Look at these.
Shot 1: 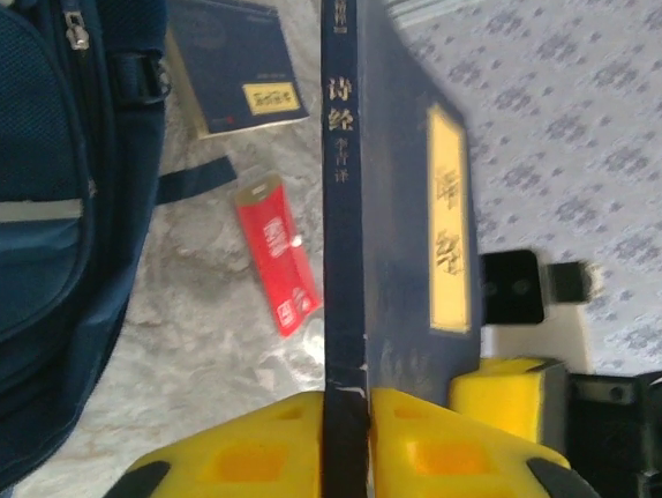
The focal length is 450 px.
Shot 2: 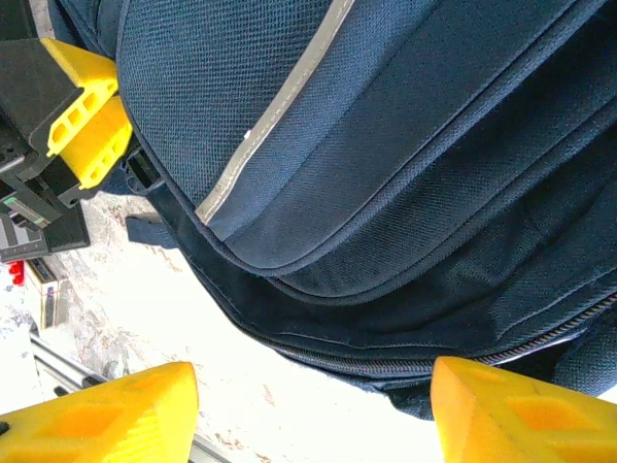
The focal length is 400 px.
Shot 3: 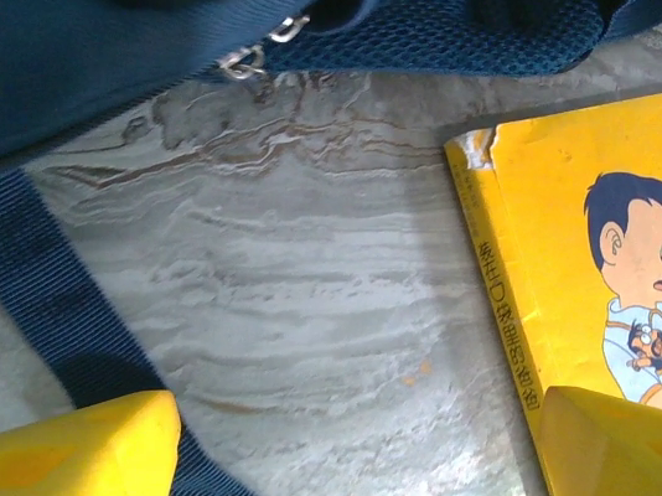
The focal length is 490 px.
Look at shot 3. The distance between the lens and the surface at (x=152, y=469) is 8.4 cm.
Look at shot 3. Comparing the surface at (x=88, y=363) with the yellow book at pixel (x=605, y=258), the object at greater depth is the yellow book at pixel (x=605, y=258).
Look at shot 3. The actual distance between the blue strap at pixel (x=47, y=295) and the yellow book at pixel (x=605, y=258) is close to 18.4 cm.
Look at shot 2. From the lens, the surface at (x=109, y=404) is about 7.2 cm away.
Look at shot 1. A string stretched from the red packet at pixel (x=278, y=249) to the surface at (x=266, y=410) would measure 40.5 cm.
